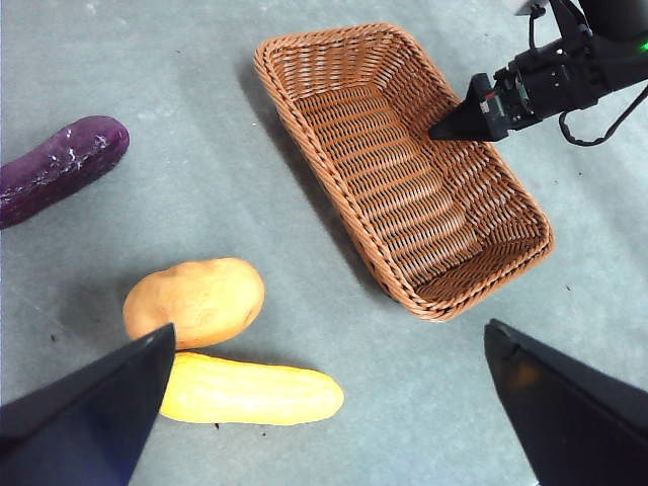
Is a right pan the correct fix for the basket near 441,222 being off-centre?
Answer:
yes
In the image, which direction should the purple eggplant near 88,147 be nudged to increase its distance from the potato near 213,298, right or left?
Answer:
left
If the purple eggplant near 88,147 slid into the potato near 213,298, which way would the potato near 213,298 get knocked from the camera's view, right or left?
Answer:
right
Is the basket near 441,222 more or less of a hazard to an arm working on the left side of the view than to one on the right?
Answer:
less
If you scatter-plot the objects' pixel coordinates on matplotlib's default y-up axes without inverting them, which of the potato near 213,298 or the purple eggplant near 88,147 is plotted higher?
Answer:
the potato
